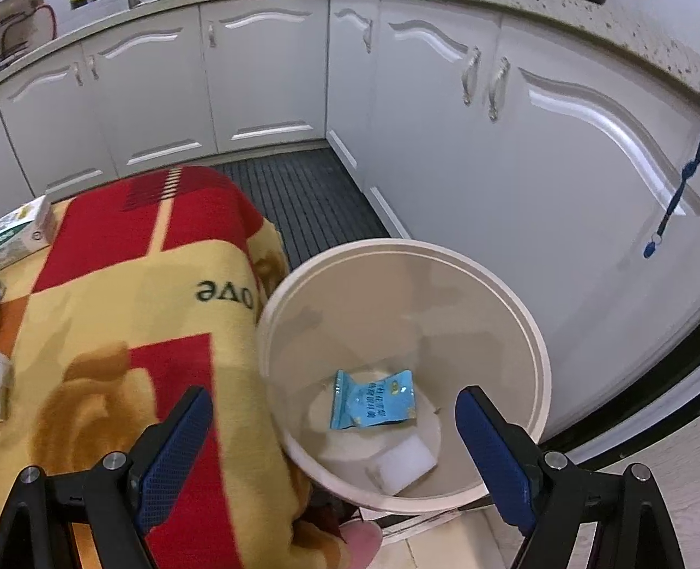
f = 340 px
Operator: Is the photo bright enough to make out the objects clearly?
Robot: Yes, the scene is lit well enough to see the objects clearly.
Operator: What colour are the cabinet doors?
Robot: The cabinet doors are white or light grey.
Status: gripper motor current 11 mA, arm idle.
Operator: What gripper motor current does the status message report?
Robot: 11 mA
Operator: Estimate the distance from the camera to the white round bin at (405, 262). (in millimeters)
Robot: 364
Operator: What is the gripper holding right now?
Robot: Nothing, it is empty.
